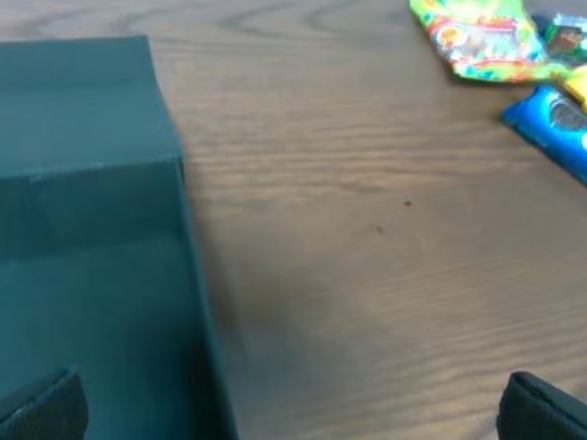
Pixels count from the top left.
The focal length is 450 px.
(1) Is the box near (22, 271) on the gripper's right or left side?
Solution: left
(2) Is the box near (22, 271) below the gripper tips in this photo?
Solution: no
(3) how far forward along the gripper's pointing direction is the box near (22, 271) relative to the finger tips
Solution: 170 mm
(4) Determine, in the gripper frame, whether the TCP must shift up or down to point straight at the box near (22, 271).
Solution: down
